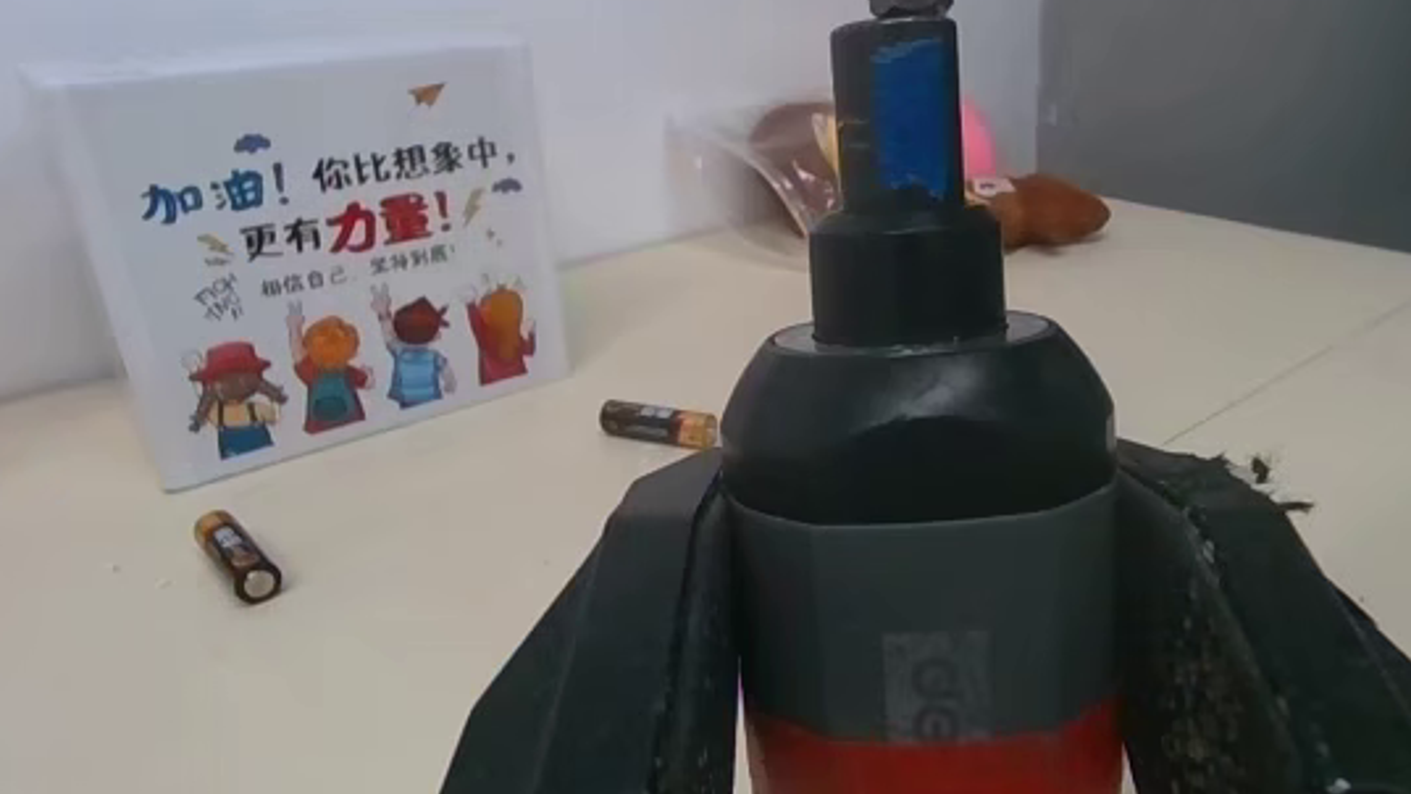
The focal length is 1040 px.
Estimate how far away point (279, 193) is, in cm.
38.7
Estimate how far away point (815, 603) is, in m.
0.081
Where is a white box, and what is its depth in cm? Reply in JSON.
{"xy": [313, 248], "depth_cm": 40.1}
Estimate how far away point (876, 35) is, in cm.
8.3
